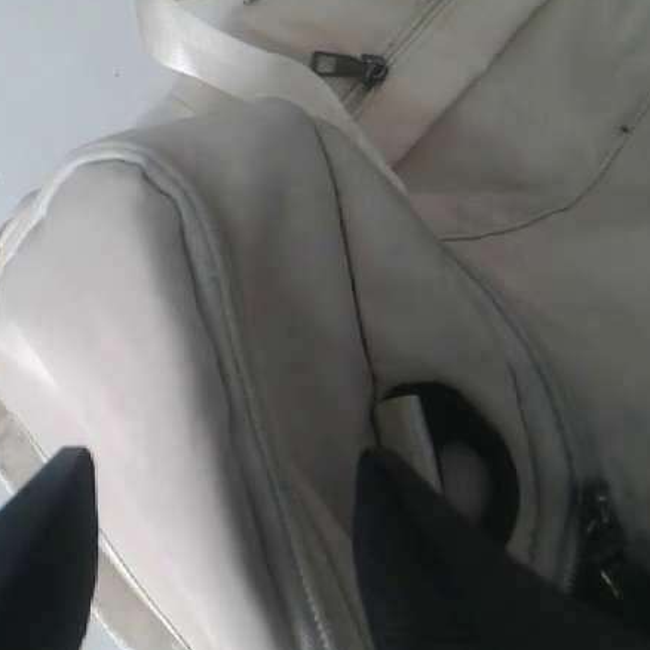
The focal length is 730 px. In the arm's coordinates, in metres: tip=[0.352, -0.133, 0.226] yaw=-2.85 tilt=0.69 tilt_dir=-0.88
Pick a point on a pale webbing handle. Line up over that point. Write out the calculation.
Pale webbing handle: pixel (192, 48)
Where the gripper would land: (364, 504)
Offset right in the image ≈ -0.056 m
Offset up in the image ≈ 0.185 m
Image right, in the arm's axes = (cos(yaw), sin(yaw)) = (cos(-2.85), sin(-2.85)) = (-0.958, -0.287)
Image up, in the arm's axes = (-sin(yaw), cos(yaw)) = (0.287, -0.958)
Move = offset right * image right + offset up * image up = -0.056 * (-0.958, -0.287) + 0.185 * (0.287, -0.958) = (0.107, -0.161) m
Goal = tip + move = (0.352, -0.133) + (0.107, -0.161) = (0.459, -0.294) m
Length of the move = sqrt(0.107^2 + (-0.161)^2) = 0.193 m
Already lined up (within 0.02 m)? 0.193 >= 0.02, so no
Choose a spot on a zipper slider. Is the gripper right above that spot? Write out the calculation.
Zipper slider: pixel (370, 67)
Where the gripper would land: (364, 504)
Offset right in the image ≈ 0.014 m
Offset up in the image ≈ 0.182 m
Image right, in the arm's axes = (cos(yaw), sin(yaw)) = (cos(-2.85), sin(-2.85)) = (-0.958, -0.287)
Image up, in the arm's axes = (-sin(yaw), cos(yaw)) = (0.287, -0.958)
Move = offset right * image right + offset up * image up = 0.014 * (-0.958, -0.287) + 0.182 * (0.287, -0.958) = (0.039, -0.178) m
Goal = tip + move = (0.352, -0.133) + (0.039, -0.178) = (0.391, -0.311) m
Length of the move = sqrt(0.039^2 + (-0.178)^2) = 0.182 m
Lined up (within 0.02 m)? 0.182 >= 0.02, so no
